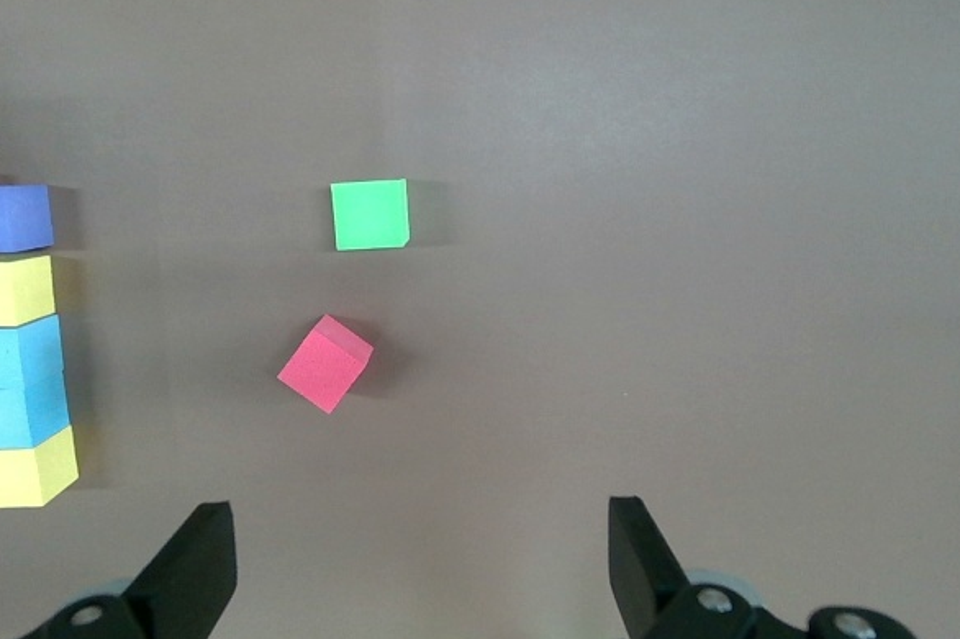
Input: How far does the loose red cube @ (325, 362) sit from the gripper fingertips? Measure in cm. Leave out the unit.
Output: 43.9
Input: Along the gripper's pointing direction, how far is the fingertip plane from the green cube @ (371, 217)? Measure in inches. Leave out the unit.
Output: 16.3
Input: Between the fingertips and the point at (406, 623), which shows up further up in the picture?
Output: the fingertips
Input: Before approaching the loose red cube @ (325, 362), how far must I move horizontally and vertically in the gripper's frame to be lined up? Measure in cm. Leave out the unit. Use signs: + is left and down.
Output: (+11.4, +6.6)
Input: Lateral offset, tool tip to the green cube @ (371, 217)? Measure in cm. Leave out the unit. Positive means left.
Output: +6.8
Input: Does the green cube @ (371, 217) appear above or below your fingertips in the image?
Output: above
